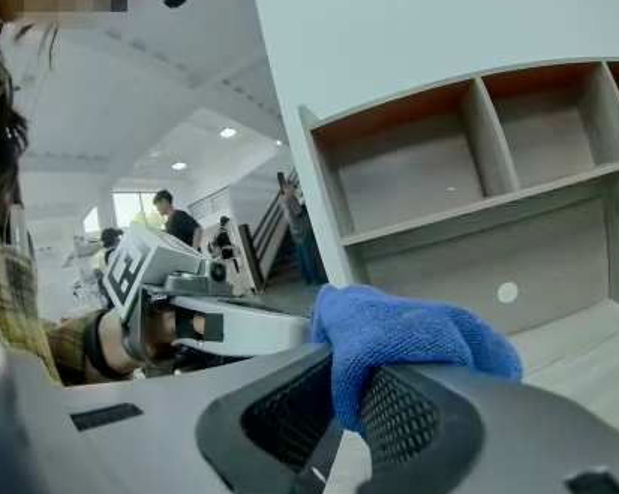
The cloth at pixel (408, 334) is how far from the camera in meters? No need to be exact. 0.08 metres.
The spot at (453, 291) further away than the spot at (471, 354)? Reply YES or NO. YES.
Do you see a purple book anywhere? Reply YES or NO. NO.
